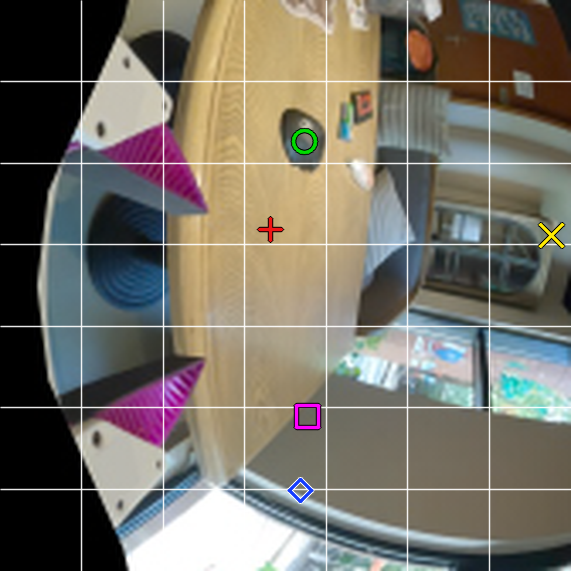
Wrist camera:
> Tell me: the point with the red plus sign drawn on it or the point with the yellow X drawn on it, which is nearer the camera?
The point with the red plus sign drawn on it.
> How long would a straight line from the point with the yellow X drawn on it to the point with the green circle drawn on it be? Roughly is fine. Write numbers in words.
One hundred two inches.
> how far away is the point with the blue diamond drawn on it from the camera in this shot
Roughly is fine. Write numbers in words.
Thirty-two inches.
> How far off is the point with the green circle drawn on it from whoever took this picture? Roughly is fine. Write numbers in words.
Sixteen inches.
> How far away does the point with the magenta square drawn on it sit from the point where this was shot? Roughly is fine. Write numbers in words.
Forty-five inches.
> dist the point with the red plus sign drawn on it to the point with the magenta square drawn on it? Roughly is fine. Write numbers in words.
Thirty-eight inches.
